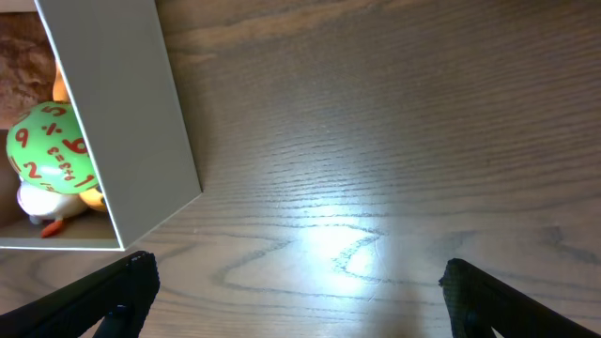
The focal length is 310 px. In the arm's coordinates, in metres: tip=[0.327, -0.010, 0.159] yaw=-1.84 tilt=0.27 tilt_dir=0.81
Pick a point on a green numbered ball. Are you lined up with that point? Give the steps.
Green numbered ball: pixel (53, 134)
Going straight down, the gripper lands at: (347, 149)
Offset right in the picture ≈ -0.186 m
Offset up in the picture ≈ 0.022 m
Picture right, in the arm's axes = (cos(yaw), sin(yaw)) = (cos(-1.84), sin(-1.84)) = (-0.266, -0.964)
Picture up, in the arm's axes = (-sin(yaw), cos(yaw)) = (0.964, -0.266)
Move = offset right × picture right + offset up × picture up = -0.186 × (-0.266, -0.964) + 0.022 × (0.964, -0.266) = (0.071, 0.173) m
New position = tip + move = (0.327, -0.010) + (0.071, 0.173) = (0.398, 0.163) m
Distance to move = √(0.071² + 0.173²) = 0.187 m
Lined up (within 0.02 m)? 0.187 ≥ 0.02, so no
